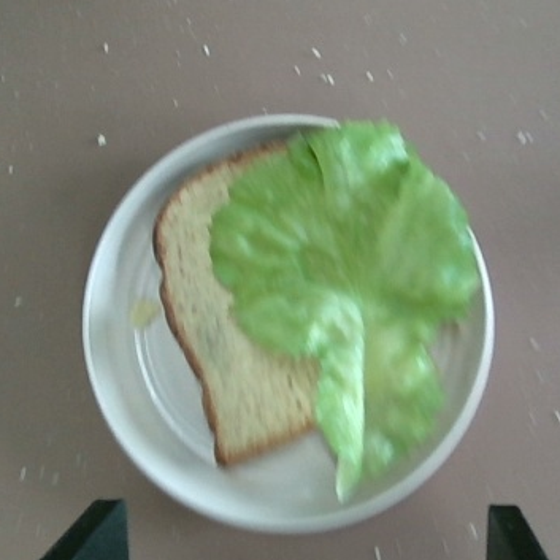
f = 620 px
The crinkled green lettuce leaf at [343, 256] appears at a camera distance of 29 centimetres.
To aim the arm at the crinkled green lettuce leaf, jog it 1 centimetre to the right and 6 centimetres up.
